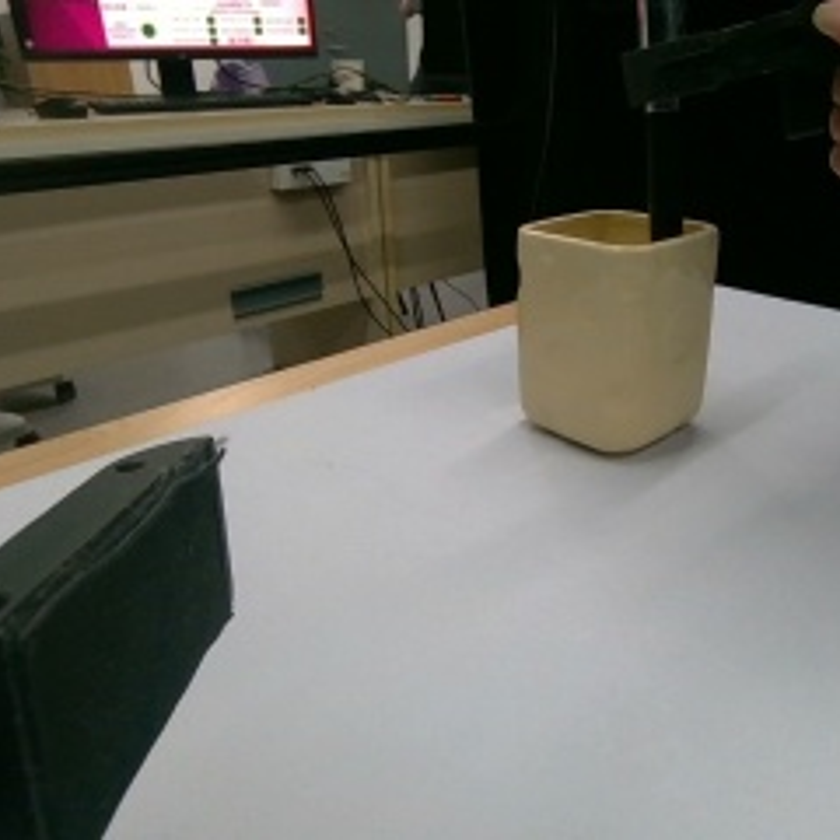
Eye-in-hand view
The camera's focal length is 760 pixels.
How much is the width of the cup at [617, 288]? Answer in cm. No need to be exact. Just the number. 10
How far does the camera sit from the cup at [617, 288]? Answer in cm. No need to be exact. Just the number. 35
